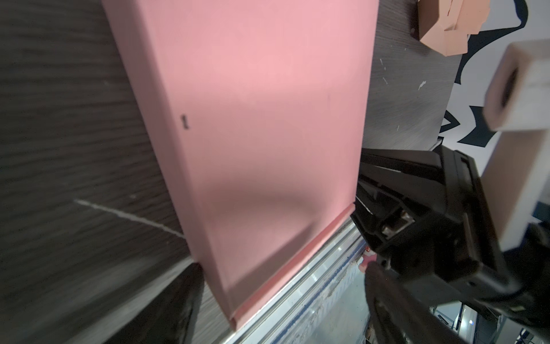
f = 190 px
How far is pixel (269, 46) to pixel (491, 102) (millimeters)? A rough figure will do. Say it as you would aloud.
One hundred ten millimetres.
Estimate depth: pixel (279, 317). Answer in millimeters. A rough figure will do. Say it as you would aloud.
One hundred ninety-one millimetres.
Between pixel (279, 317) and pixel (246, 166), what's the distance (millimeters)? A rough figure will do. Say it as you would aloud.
One hundred eighty-seven millimetres.
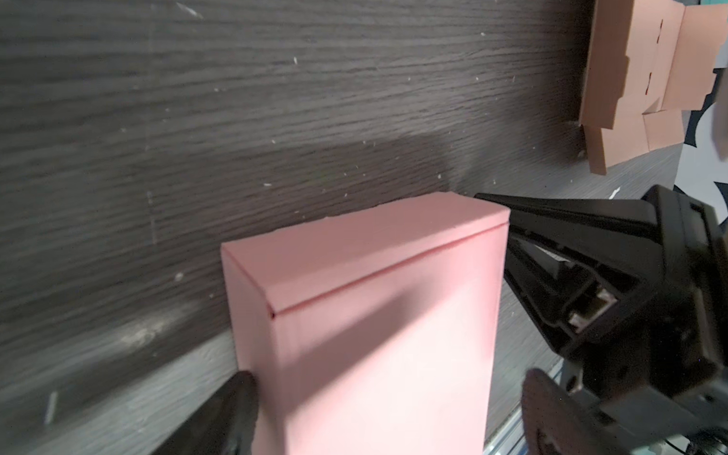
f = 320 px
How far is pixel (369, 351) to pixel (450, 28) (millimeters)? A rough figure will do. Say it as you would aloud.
One hundred twenty-nine millimetres.
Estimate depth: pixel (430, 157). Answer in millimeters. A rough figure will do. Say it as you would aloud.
One hundred fifty-one millimetres.
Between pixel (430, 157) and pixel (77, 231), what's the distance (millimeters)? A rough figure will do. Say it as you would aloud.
One hundred twenty-seven millimetres.
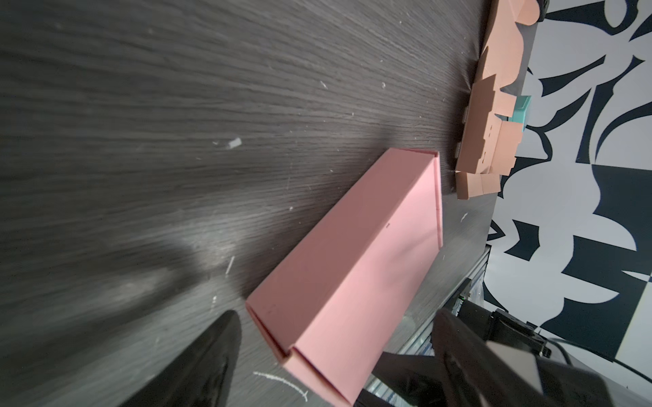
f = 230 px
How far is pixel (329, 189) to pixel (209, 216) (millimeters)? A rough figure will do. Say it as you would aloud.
Seventy-five millimetres.
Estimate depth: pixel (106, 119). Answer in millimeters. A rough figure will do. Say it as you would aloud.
Seventy-five millimetres.
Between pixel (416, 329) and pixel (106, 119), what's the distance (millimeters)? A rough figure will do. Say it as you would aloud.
Four hundred twelve millimetres.
